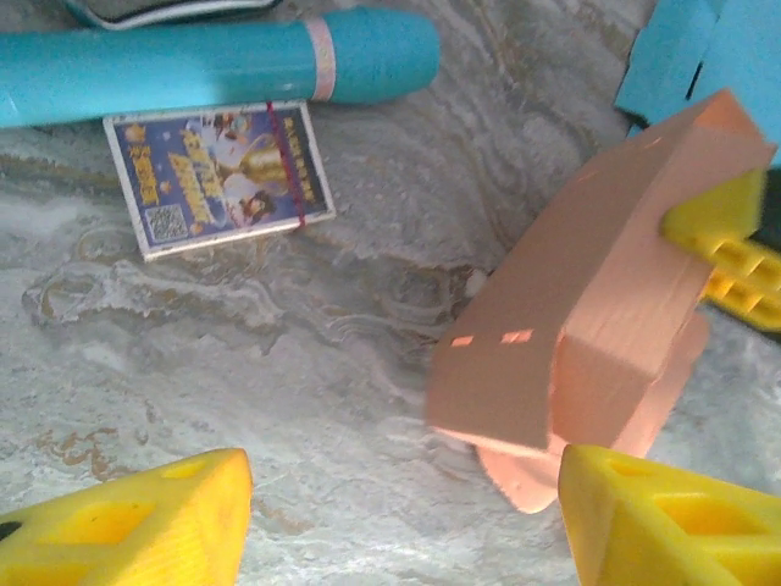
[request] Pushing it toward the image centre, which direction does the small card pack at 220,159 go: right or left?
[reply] right
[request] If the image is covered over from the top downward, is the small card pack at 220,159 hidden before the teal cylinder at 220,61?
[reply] no
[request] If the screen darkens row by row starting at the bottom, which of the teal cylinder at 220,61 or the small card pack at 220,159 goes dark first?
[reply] the small card pack
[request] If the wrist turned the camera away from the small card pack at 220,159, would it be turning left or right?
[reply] right
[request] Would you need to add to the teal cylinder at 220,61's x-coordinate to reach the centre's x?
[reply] yes
